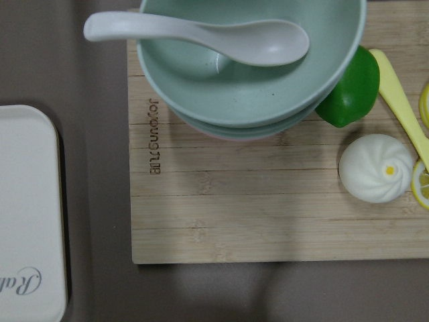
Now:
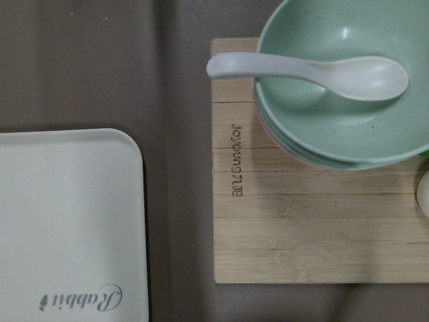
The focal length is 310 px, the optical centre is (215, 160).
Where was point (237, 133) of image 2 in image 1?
[154, 108]
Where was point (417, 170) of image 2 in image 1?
[340, 144]
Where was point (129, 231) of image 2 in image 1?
[47, 212]
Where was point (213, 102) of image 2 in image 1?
[129, 76]
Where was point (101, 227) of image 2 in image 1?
[17, 208]
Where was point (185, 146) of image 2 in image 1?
[104, 123]
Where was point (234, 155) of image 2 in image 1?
[152, 131]
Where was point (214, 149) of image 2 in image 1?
[131, 125]
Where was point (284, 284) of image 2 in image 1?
[208, 264]
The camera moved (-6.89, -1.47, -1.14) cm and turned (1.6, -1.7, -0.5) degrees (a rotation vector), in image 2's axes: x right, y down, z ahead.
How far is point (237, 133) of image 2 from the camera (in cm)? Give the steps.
Same point in image 1: (154, 108)
Lens distortion: small
Corrected for the turn = (154, 108) rotated by (-1.6, 1.7, 0.5) degrees = (164, 117)
Parallax in x = 164 - 237 = -73 px
Pixels from centre = 164 - 215 = -51 px
Depth = (focal length * move right - pixels from centre * move ahead) / parallax = (310 * (-6.89) - (-51) * (-1.14)) / (-73) = (-2135.9 - 58.14) / (-73) = -2194.04 / (-73) = 30.1 cm
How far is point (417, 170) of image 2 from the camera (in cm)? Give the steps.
Same point in image 1: (340, 144)
Lens distortion: small
Corrected for the turn = (340, 144) rotated by (-1.6, 1.7, 0.5) degrees = (351, 154)
Parallax in x = 351 - 417 = -66 px
Pixels from centre = 351 - 215 = 136 px
Depth = (focal length * move right - pixels from centre * move ahead) / parallax = (310 * (-6.89) - 136 * (-1.14)) / (-66) = (-2135.9 - (-155.04)) / (-66) = -1980.86 / (-66) = 30.0 cm
